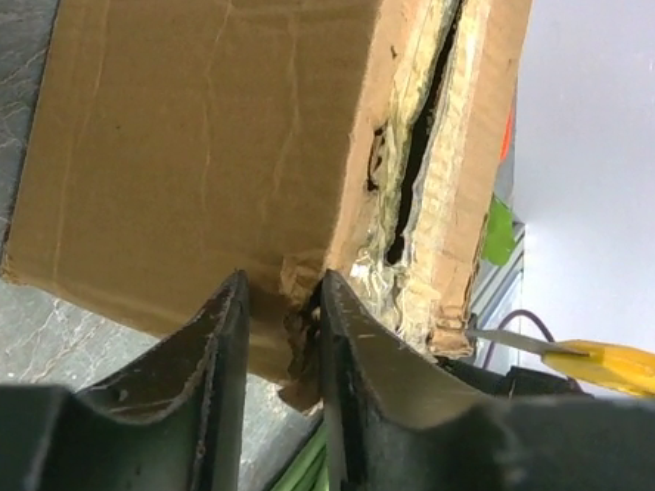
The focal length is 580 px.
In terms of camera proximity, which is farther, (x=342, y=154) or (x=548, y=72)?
(x=548, y=72)

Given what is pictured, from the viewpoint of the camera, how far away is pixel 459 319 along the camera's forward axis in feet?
0.753

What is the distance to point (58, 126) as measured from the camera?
0.194 m

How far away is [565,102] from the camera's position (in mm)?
710

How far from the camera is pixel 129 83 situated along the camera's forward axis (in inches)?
6.86

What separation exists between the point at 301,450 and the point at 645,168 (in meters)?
0.550

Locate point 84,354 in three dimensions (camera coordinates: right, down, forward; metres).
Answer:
(-0.104, 0.047, 0.245)

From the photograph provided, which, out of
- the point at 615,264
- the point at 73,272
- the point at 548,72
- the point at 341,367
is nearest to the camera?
the point at 341,367

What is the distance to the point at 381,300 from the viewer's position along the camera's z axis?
17.3 cm

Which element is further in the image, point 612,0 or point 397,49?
point 612,0

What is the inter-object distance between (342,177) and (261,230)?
0.082 ft

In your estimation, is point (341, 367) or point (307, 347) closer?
point (341, 367)

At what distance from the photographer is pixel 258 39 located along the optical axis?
15.0 centimetres

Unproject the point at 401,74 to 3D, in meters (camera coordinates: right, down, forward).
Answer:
(0.020, -0.047, 0.157)

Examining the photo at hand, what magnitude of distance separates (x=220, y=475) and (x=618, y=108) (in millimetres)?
727

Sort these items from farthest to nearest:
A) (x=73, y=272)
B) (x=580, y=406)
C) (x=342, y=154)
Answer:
(x=73, y=272)
(x=342, y=154)
(x=580, y=406)

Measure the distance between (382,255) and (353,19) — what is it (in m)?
0.066

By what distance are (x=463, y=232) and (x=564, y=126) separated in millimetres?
582

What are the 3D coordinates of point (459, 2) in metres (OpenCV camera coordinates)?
(0.042, -0.077, 0.180)

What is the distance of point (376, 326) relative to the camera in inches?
4.12

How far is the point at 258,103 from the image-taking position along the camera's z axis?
14.8 cm

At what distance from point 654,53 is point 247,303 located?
676 millimetres

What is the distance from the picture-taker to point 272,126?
0.145 m
